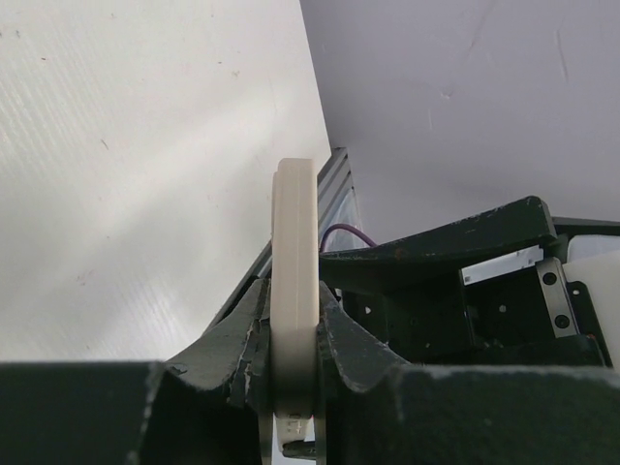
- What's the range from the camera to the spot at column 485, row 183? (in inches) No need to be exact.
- 26 inches
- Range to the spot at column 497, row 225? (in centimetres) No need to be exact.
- 20 centimetres
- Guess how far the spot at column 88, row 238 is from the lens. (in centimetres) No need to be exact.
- 23 centimetres
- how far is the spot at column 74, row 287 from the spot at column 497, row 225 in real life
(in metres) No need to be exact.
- 0.22 metres
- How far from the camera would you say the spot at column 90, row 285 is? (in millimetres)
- 233 millimetres
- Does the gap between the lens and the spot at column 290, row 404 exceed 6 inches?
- no
